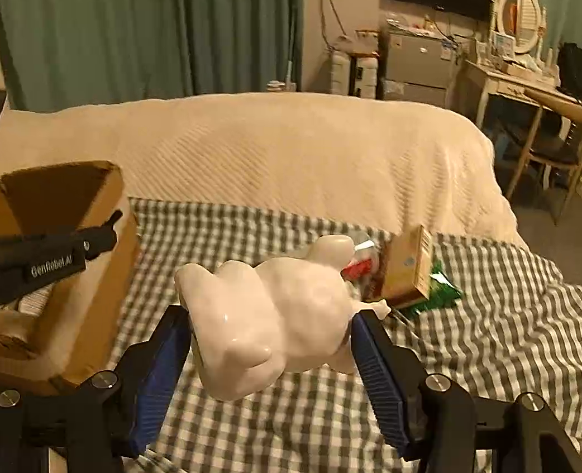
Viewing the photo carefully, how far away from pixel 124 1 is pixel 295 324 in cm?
196.5

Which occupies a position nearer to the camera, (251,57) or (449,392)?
(449,392)

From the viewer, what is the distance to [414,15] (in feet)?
5.781

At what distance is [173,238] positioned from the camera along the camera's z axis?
0.484 metres

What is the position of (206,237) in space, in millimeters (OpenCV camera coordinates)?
(-120, 1, 485)

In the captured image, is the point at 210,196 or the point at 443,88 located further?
the point at 443,88

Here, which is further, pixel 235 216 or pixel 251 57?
pixel 251 57

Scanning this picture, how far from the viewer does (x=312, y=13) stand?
6.165 feet

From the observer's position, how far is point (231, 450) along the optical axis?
27.3cm

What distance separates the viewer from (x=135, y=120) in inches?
26.76

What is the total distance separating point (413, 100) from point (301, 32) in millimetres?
847

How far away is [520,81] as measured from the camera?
5.057 ft

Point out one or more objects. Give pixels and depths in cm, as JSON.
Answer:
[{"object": "white figurine", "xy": [272, 319], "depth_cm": 11.4}]

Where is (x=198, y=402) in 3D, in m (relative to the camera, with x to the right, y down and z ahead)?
(-0.092, 0.170, 0.314)

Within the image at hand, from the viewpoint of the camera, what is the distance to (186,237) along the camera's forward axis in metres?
0.484

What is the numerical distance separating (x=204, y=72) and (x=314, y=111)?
191.4 centimetres

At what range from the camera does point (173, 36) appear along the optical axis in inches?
78.06

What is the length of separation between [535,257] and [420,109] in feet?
1.428
